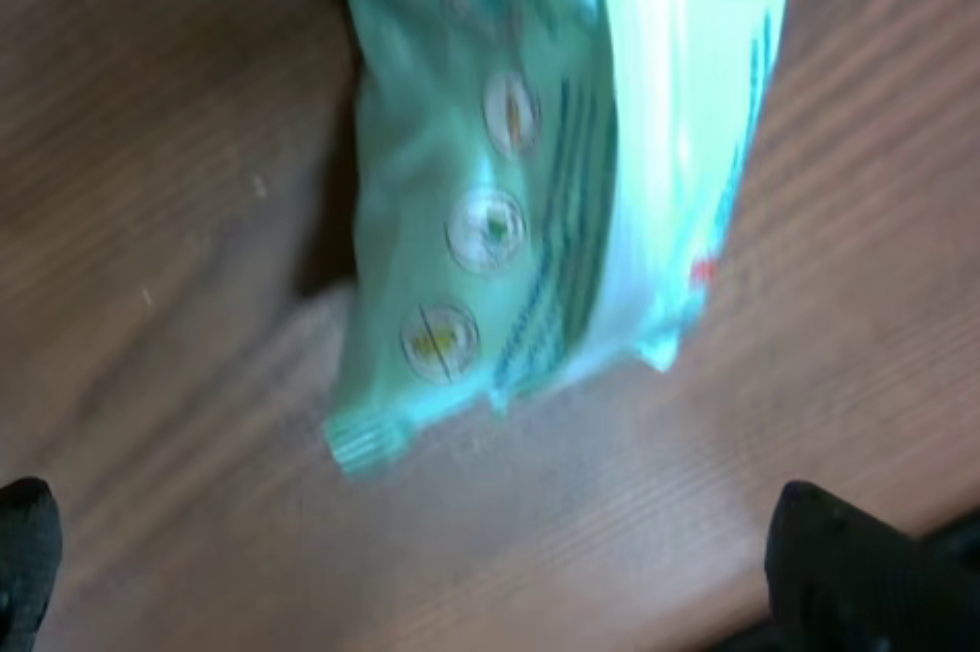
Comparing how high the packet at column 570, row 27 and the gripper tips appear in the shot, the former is higher.
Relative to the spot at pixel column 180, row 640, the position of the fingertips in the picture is higher.
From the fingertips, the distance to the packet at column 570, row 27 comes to 0.07 meters.
